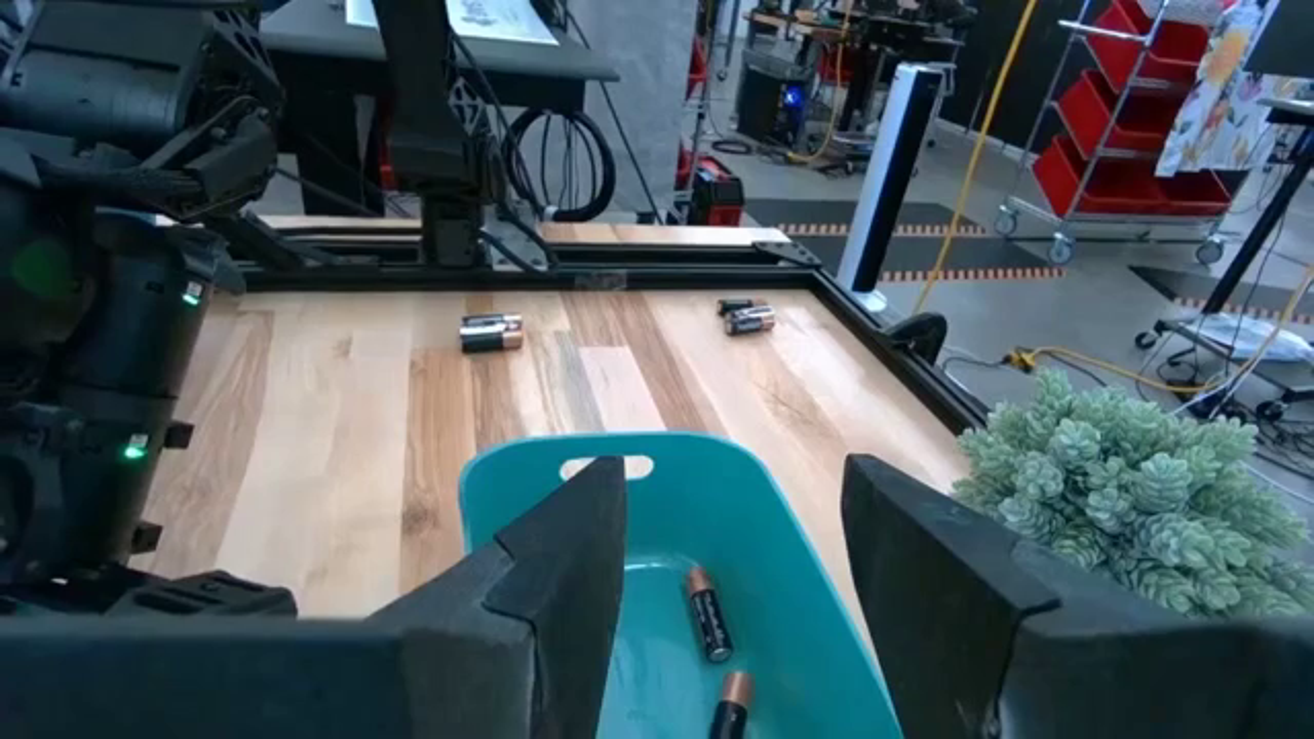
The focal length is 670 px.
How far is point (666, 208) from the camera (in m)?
2.446
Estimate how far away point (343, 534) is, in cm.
35.7
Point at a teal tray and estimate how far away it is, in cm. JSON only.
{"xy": [709, 510], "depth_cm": 34.8}
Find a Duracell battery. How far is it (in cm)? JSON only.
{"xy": [736, 688], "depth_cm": 29.3}
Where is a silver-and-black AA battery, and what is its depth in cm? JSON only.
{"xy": [719, 647], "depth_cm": 31.3}
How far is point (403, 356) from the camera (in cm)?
51.0
